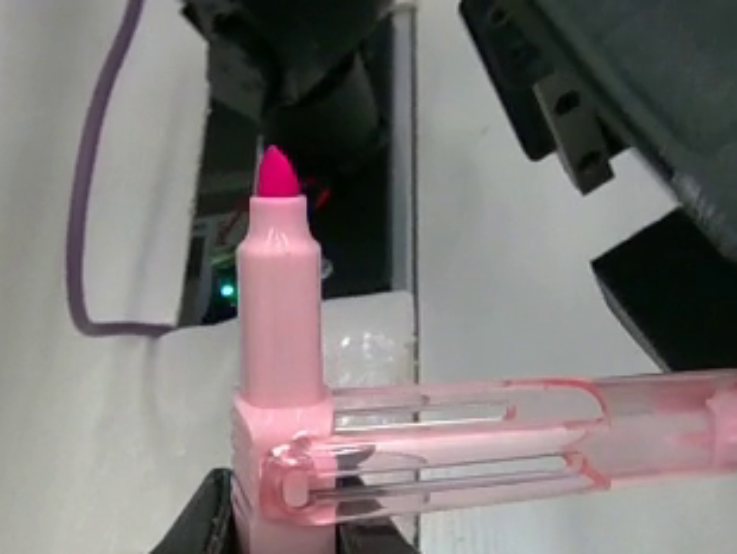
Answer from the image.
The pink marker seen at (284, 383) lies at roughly 11.3 cm from the camera.
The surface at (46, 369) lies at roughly 49.0 cm from the camera.
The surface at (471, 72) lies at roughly 53.7 cm from the camera.
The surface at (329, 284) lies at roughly 47.2 cm from the camera.
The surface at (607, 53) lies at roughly 12.2 cm from the camera.
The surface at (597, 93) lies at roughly 12.2 cm from the camera.
